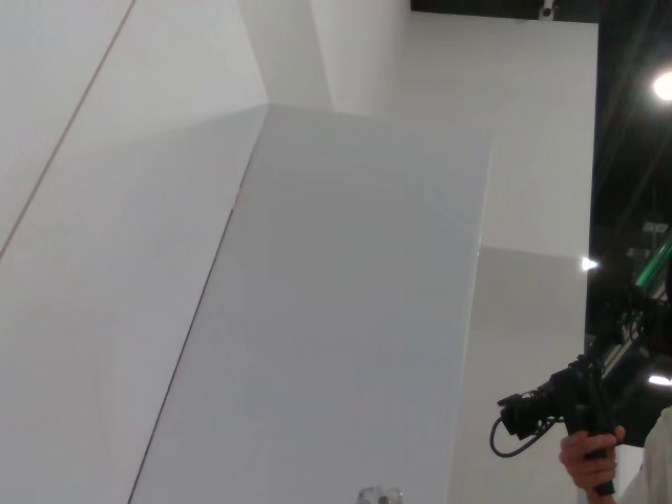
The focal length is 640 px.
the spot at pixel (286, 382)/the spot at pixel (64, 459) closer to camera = the spot at pixel (64, 459)
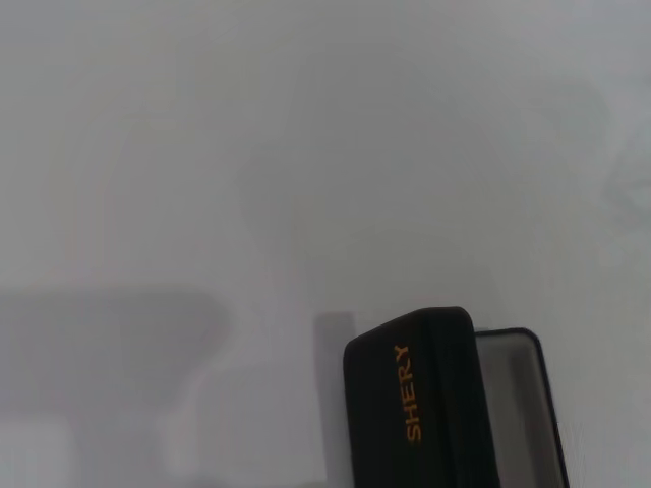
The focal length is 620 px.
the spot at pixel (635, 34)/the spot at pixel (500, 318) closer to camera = the spot at pixel (500, 318)
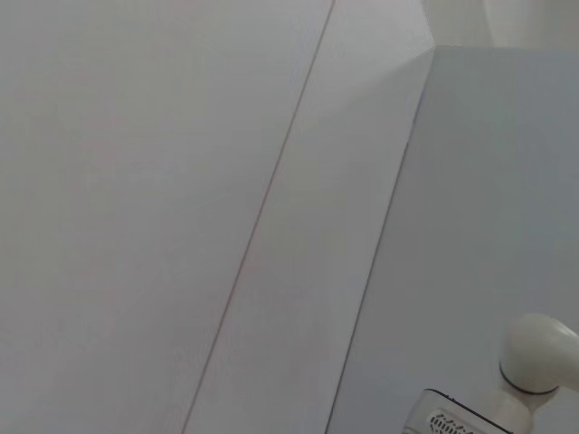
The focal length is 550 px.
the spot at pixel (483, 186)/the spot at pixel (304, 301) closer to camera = the spot at pixel (304, 301)
